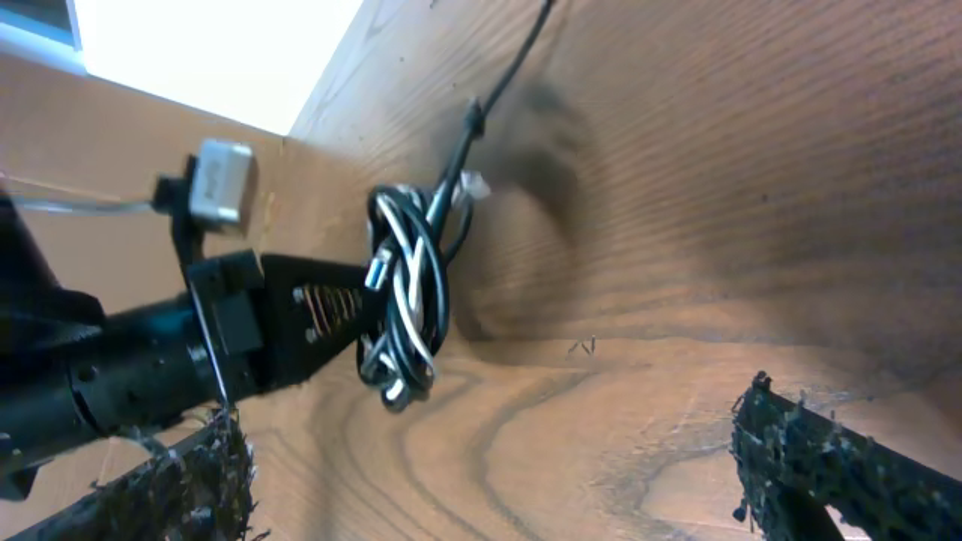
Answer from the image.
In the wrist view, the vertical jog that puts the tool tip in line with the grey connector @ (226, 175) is 0.013m up.
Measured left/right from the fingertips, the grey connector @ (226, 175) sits 0.125m left.
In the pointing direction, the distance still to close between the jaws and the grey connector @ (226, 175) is 0.165m.
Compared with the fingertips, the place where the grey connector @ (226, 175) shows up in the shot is higher.
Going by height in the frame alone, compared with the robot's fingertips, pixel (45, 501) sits lower.
